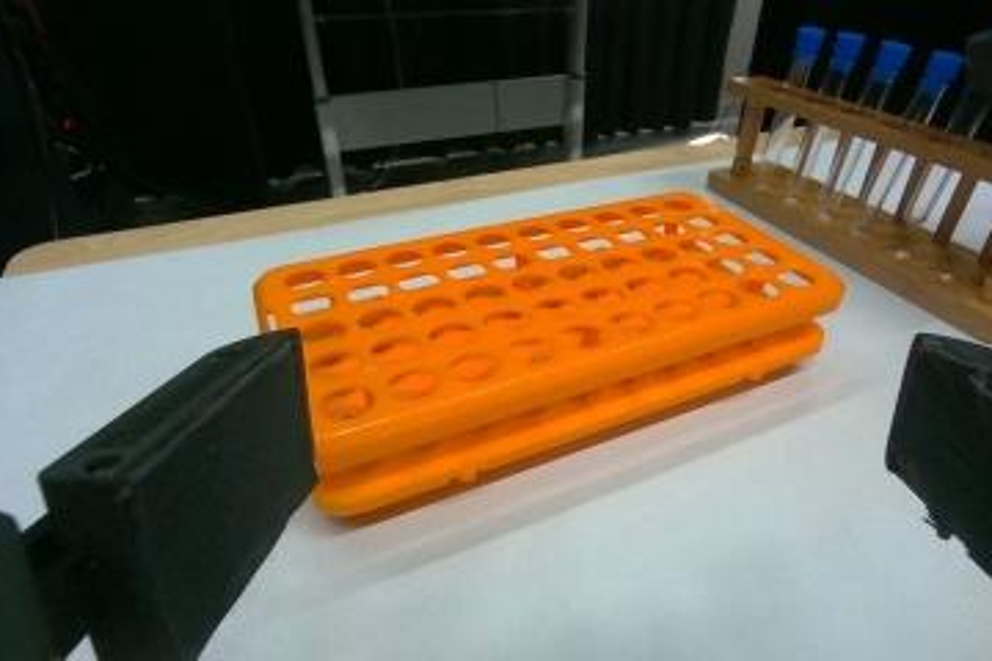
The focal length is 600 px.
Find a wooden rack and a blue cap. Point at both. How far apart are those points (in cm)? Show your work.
Wooden rack: pixel (974, 287), depth ≈ 33.7 cm
Blue cap: pixel (894, 50), depth ≈ 34.7 cm
Offset across the image ≈ 14.5 cm
Depth offset = 34.7 − 33.7 = 1.0 cm
Total distance = √(offset across the image² + depth offset²) = √(14.5² + 1.0²) = 14.5 cm
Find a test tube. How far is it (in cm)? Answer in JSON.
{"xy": [808, 39], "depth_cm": 38.5}
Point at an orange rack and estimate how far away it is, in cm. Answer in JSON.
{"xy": [508, 337], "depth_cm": 23.1}
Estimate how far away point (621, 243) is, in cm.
30.0
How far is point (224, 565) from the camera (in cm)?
6.9
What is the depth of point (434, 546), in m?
0.210
